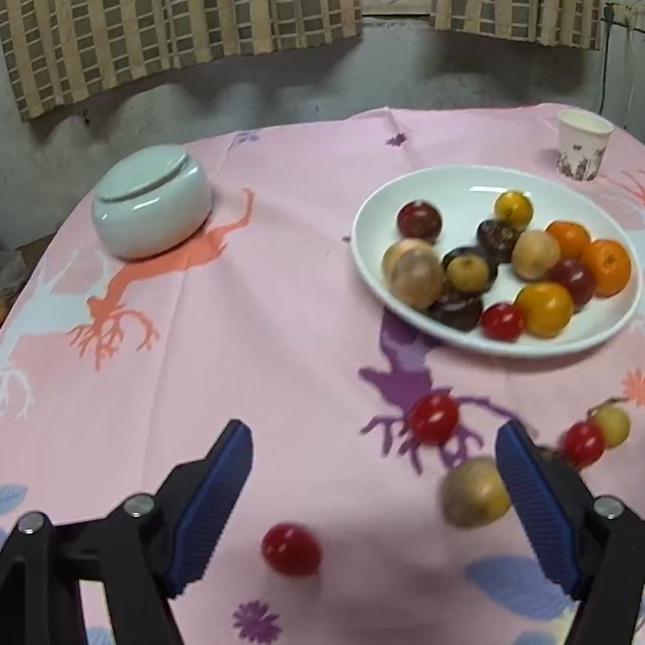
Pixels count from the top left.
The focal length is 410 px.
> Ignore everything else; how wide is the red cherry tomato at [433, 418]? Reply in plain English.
3.0 cm wide.
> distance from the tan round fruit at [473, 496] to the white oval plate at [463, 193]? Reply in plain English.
About 31.3 cm apart.
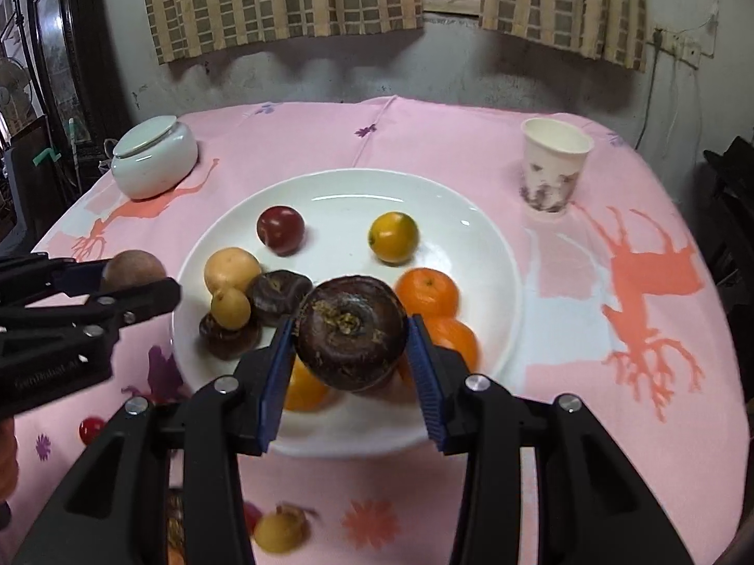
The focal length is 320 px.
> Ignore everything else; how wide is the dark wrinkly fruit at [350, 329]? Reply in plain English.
3.9 cm wide.
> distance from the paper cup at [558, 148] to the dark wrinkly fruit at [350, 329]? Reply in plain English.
About 23.3 cm apart.
